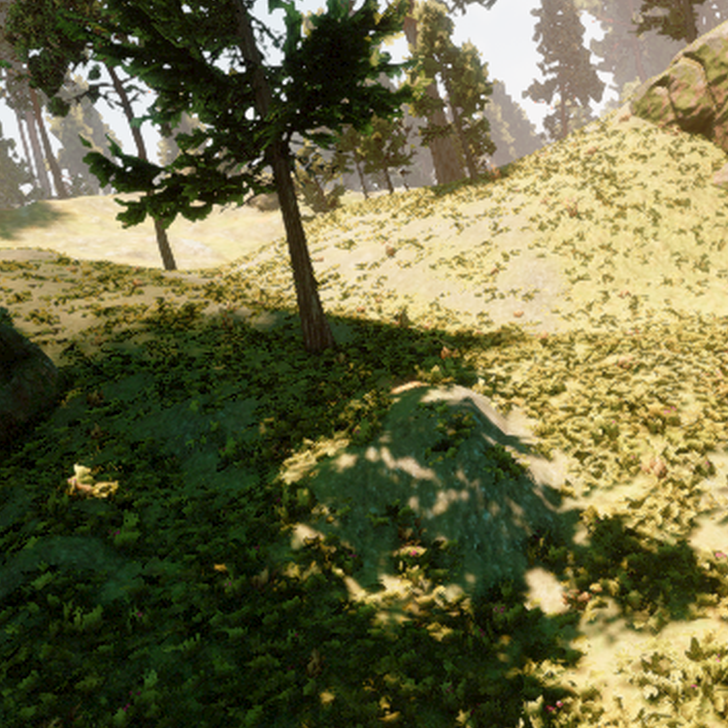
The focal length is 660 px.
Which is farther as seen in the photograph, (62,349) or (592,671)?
(62,349)

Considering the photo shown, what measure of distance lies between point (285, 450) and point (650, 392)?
7.47 meters

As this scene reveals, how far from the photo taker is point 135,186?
15860 mm

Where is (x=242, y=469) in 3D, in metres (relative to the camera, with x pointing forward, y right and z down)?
(12.97, -2.24, 1.97)

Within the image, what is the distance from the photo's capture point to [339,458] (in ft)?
39.7

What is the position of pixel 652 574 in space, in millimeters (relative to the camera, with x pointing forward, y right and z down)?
(9342, 4212, 3044)

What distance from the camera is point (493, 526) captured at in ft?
34.7

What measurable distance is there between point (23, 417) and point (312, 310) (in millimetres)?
7111

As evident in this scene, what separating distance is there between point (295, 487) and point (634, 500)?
5726mm

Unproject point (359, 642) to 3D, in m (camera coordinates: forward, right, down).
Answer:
(8.96, -0.01, 3.66)

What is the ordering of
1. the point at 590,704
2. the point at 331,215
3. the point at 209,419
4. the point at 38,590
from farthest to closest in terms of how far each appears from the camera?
1. the point at 331,215
2. the point at 209,419
3. the point at 38,590
4. the point at 590,704

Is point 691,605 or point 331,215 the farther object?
point 331,215

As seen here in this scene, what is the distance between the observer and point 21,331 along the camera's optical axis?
70.2 feet

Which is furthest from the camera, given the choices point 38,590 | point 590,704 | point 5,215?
point 5,215

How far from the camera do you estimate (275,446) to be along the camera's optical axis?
1313 centimetres

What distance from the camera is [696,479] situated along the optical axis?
10666 mm

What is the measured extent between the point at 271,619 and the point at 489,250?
61.1 ft

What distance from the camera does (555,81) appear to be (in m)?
70.6

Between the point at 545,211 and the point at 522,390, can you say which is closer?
the point at 522,390

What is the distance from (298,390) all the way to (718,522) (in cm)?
924

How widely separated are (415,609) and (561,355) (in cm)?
843

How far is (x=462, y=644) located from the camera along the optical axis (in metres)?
9.04

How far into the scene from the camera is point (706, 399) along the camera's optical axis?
1236 centimetres
